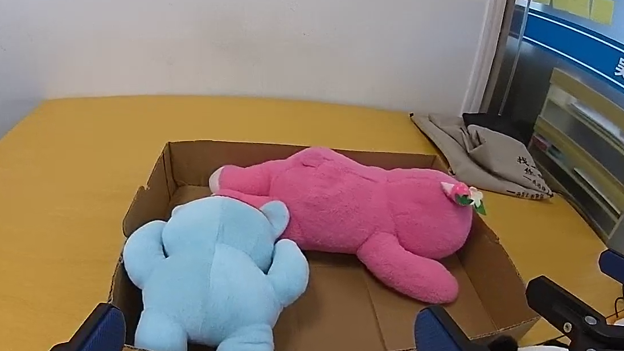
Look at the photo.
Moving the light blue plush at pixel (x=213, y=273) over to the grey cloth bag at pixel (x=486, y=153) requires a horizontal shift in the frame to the right.
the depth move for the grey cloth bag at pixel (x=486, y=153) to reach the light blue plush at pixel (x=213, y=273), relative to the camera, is closer
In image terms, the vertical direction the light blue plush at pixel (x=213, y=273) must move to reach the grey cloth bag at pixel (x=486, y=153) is up.
